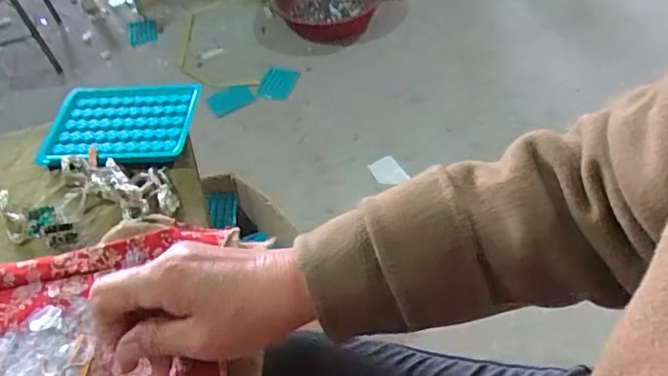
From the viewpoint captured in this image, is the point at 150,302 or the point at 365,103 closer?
the point at 150,302

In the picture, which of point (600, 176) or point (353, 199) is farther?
point (353, 199)

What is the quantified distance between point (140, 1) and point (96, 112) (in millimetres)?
1610

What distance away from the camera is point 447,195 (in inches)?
12.72

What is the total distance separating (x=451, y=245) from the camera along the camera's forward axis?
31.5cm

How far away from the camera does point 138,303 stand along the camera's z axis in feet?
1.04

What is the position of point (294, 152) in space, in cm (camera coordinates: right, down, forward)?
(-10.4, -9.4, 150.8)

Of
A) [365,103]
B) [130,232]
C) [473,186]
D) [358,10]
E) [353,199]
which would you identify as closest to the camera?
[473,186]

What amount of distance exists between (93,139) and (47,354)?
8.15 inches

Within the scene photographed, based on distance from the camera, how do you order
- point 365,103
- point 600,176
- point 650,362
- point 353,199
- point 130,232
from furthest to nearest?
point 365,103 → point 353,199 → point 130,232 → point 600,176 → point 650,362

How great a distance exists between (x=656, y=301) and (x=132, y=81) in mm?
1727

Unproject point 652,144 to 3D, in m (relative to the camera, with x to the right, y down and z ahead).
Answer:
(0.148, -0.020, 0.267)

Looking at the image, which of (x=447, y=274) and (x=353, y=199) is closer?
(x=447, y=274)

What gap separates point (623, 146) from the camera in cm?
28.9

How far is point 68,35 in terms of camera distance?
173.2 centimetres

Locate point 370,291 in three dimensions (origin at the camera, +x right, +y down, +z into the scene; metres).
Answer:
(0.020, 0.058, 0.320)

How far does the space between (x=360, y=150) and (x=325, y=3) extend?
1.912 ft

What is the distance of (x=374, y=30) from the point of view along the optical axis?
1766 millimetres

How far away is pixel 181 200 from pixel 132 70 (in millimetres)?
1386

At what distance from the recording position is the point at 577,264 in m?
0.32

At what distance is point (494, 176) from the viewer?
0.34m

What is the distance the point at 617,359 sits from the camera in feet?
0.73

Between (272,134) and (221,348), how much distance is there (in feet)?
4.17
